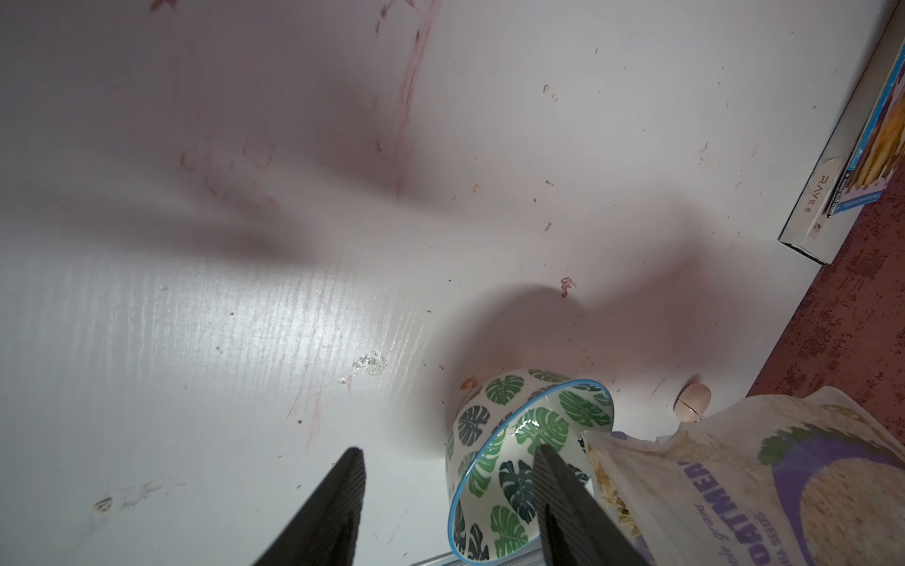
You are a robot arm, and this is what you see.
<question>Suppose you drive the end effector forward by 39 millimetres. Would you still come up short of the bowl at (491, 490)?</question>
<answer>Yes</answer>
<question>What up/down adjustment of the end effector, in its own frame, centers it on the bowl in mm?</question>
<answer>Down: 134 millimetres</answer>
